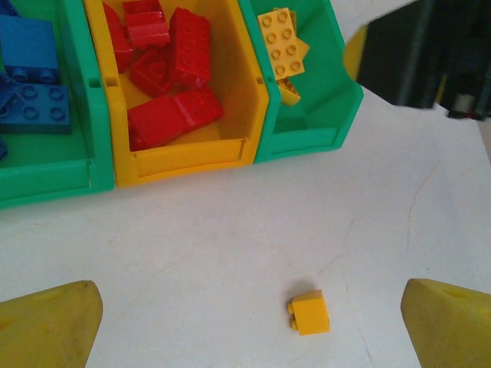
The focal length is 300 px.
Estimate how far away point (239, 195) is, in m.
0.299
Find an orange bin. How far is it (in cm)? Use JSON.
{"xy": [184, 157], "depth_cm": 23.5}
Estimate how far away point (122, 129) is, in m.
0.191
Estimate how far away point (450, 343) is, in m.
0.073
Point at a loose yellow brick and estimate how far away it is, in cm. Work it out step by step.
Location: (311, 314)
Endpoints: (303, 294), (312, 333)
Span in the image = √((312 - 303)² + (333 - 294)²) = 40 px
True span ≈ 3.6 cm
Depth = focal length × true span / span in the image = 300 × 3.6 / 40 = 27.0 cm
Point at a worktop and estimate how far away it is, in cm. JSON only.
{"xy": [192, 253], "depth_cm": 26.2}
